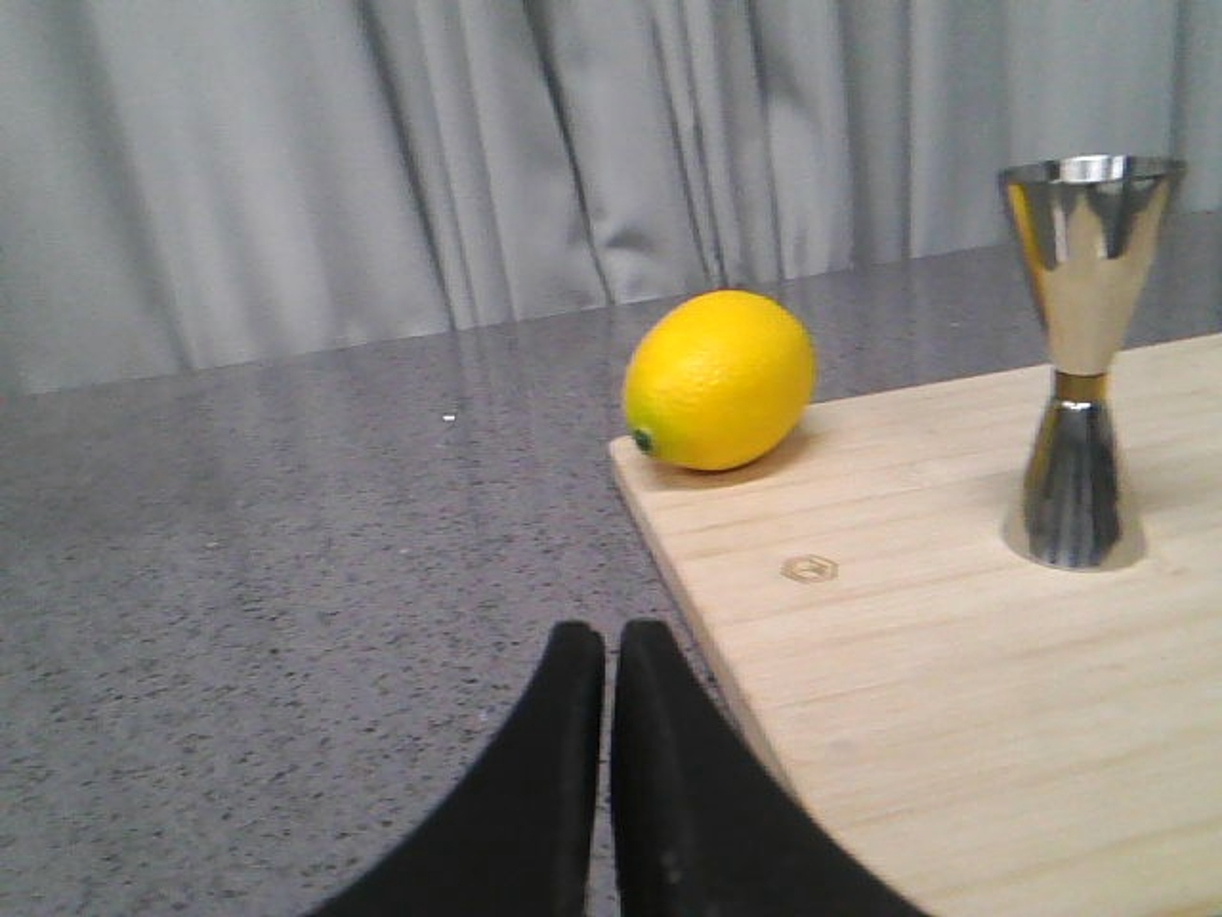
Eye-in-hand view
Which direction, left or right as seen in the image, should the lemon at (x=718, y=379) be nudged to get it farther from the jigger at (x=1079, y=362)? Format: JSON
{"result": "left"}

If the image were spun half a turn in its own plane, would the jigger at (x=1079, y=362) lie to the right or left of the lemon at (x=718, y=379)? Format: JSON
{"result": "left"}

